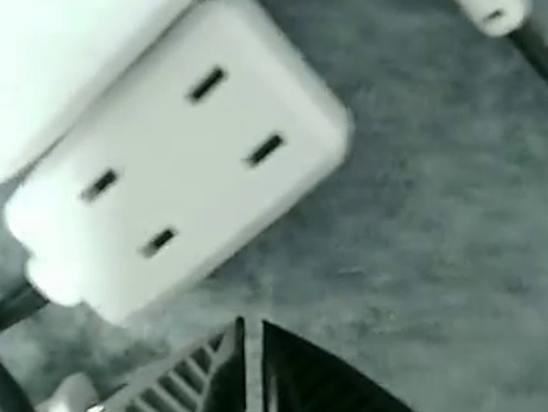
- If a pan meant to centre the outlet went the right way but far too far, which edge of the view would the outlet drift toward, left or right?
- right
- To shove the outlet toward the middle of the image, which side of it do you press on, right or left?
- left
